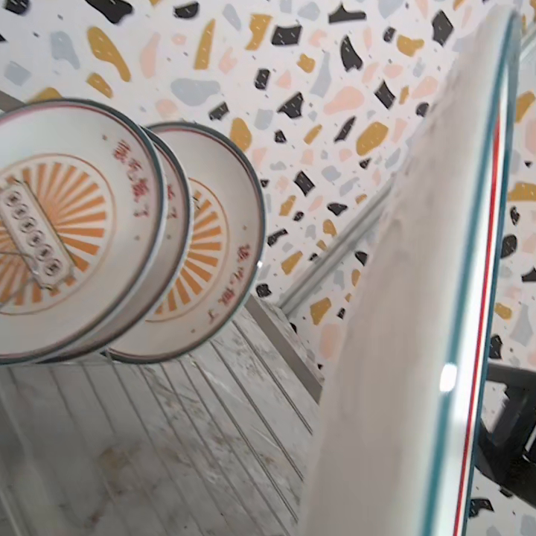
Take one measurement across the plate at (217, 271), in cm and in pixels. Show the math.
Physical size ≈ 18.1 cm
Edges: (173, 356), (216, 132)
Size in pixels = √((216 - 173)² + (356 - 132)²) = 228 px
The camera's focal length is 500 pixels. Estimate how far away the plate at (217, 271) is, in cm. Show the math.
Distance from the camera = focal length · physical size / size in pixels = 500 · 18.1 / 228 = 39.7 cm
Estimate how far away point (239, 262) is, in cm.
41.4
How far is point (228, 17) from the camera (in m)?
0.595
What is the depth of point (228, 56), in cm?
62.6
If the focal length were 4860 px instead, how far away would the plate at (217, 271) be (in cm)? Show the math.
Distance from the camera = focal length · physical size / size in pixels = 4860 · 18.1 / 228 = 385.8 cm
